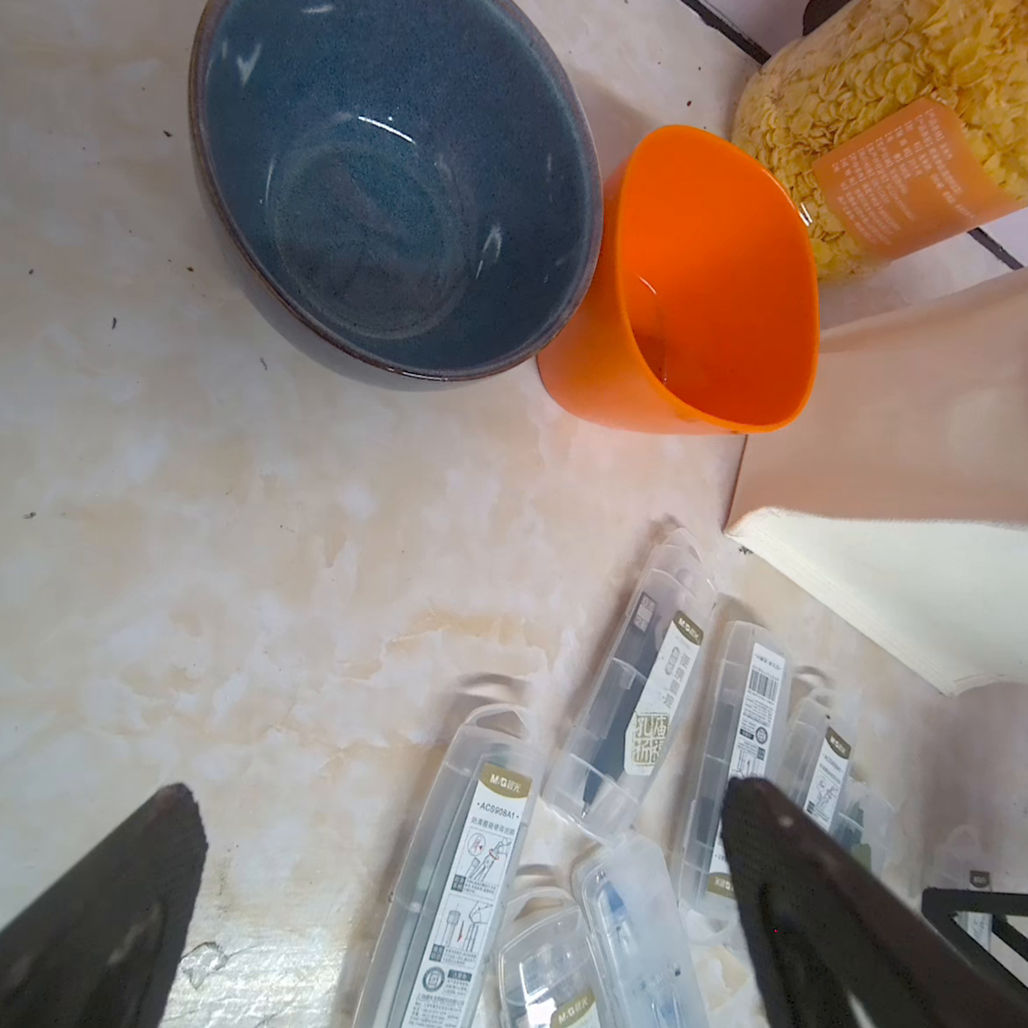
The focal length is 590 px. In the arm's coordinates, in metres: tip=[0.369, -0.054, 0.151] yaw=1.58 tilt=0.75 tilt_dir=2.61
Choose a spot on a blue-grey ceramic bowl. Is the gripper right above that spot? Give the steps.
Blue-grey ceramic bowl: at (393, 150)
Going straight down, the gripper lands at: (295, 693)
Error right in the picture ≈ 0.029 m
Error up in the picture ≈ 0.201 m
Picture right, in the arm's axes = (cos(yaw), sin(yaw)) = (cos(1.58), sin(1.58)) = (-0.009, 1.000)
Picture up, in the arm's axes = (-sin(yaw), cos(yaw)) = (-1.000, -0.009)
Move = error right × picture right + error up × picture up = 0.029 × (-0.009, 1.000) + 0.201 × (-1.000, -0.009) = (-0.201, 0.027) m
New position = tip + move = (0.369, -0.054) + (-0.201, 0.027) = (0.168, -0.027) m
Distance to move = √((-0.201)² + 0.027²) = 0.203 m
Lined up (within 0.02 m)? 0.203 ≥ 0.02, so no
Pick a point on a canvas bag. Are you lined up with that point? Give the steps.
Canvas bag: at (1020, 491)
Going straight down, the gripper lands at: (295, 693)
Error right in the picture ≈ 0.246 m
Error up in the picture ≈ 0.069 m
Picture right, in the arm's axes = (cos(yaw), sin(yaw)) = (cos(1.58), sin(1.58)) = (-0.009, 1.000)
Picture up, in the arm's axes = (-sin(yaw), cos(yaw)) = (-1.000, -0.009)
Move = error right × picture right + error up × picture up = 0.246 × (-0.009, 1.000) + 0.069 × (-1.000, -0.009) = (-0.071, 0.245) m
New position = tip + move = (0.369, -0.054) + (-0.071, 0.245) = (0.298, 0.191) m
Distance to move = √((-0.071)² + 0.245²) = 0.255 m
Lined up (within 0.02 m)? 0.255 ≥ 0.02, so no
